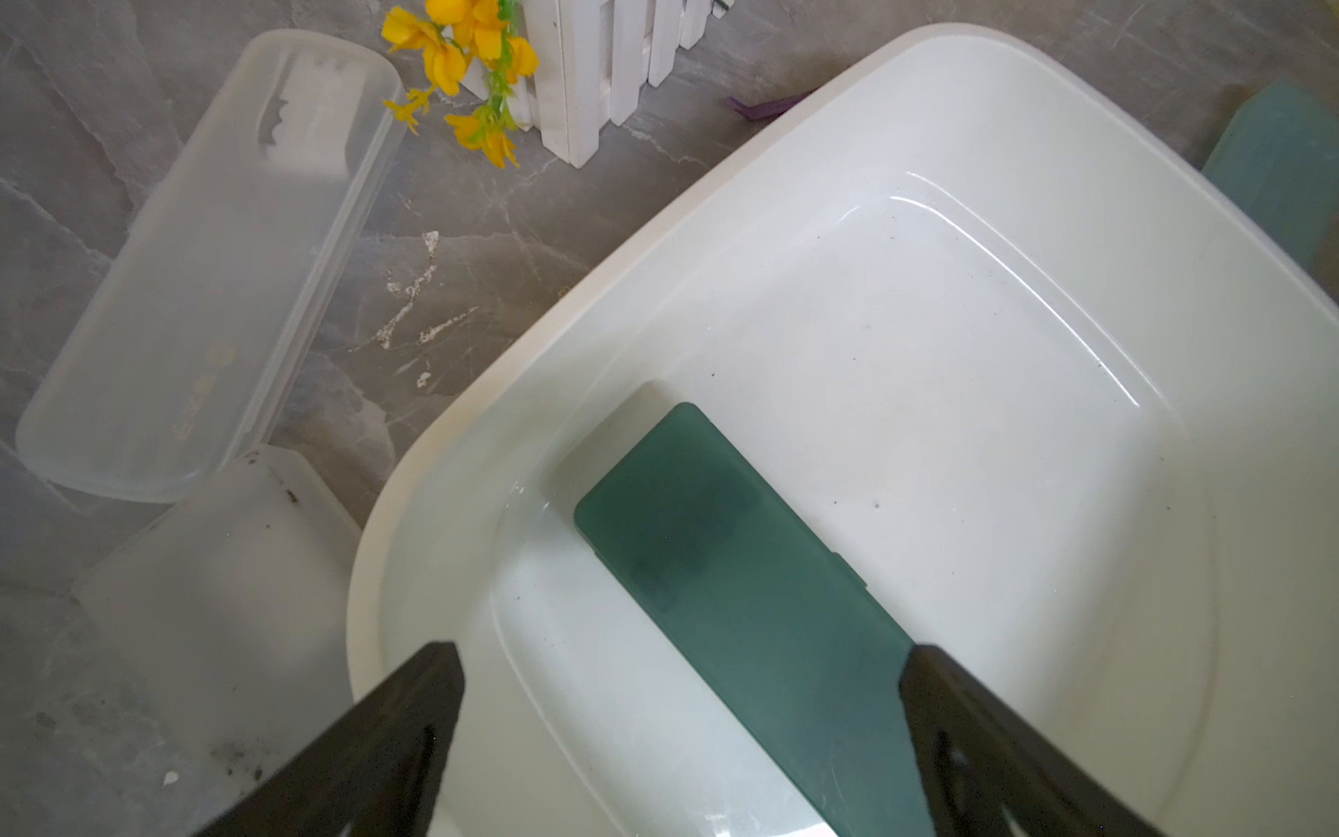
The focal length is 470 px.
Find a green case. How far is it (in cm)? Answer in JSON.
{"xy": [755, 600], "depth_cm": 18.8}
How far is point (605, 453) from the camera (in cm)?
21.7
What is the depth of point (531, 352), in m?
0.142
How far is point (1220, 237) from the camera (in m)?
0.217
